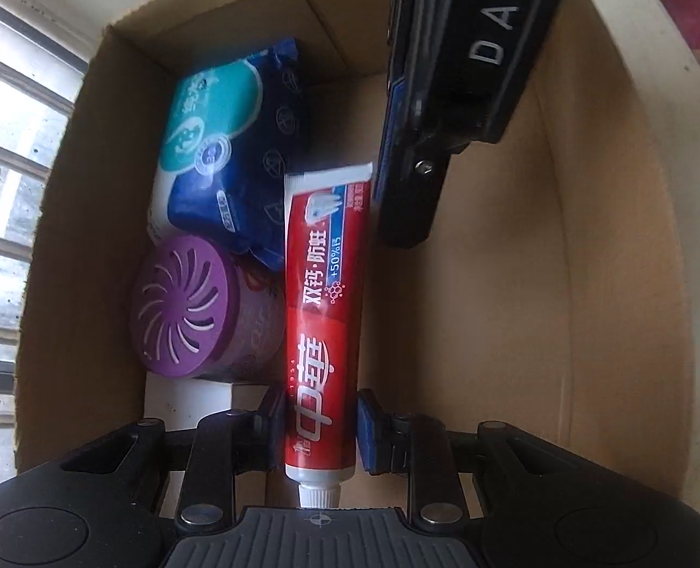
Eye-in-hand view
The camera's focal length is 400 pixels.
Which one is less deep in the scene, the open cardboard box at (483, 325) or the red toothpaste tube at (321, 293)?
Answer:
the red toothpaste tube
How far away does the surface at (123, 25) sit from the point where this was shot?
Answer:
15.9 cm
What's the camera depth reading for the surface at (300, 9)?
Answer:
16.3 cm
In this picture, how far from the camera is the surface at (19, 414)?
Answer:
11.7 cm
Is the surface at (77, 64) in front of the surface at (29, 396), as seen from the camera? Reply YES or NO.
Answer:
NO
